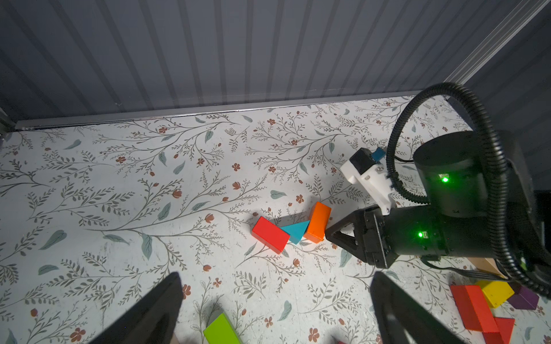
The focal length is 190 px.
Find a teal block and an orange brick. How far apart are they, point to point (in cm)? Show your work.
Teal block: pixel (295, 230), depth ≈ 32.3 cm
Orange brick: pixel (314, 234), depth ≈ 32.4 cm
Difference across the image ≈ 3.3 cm
Depth difference = 32.4 - 32.3 = 0.1 cm
Total distance = √(difference across the image² + depth difference²) = √(3.3² + 0.1²) = 3.3 cm
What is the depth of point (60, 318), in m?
0.248
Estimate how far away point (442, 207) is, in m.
0.193
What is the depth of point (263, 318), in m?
0.282
